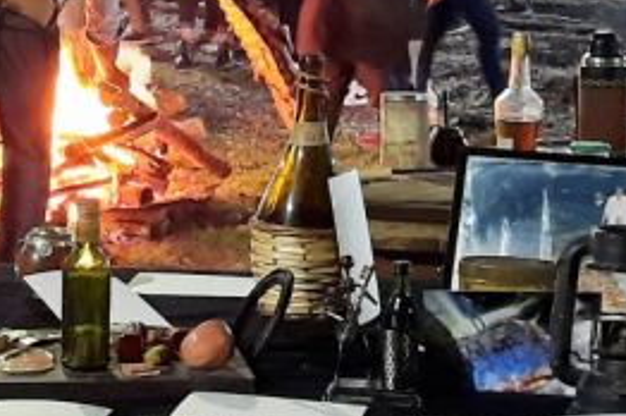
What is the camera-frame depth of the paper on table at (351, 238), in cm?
246.9
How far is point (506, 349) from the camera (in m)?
2.334
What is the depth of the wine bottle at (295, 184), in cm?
252.7
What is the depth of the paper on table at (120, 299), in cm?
263.9
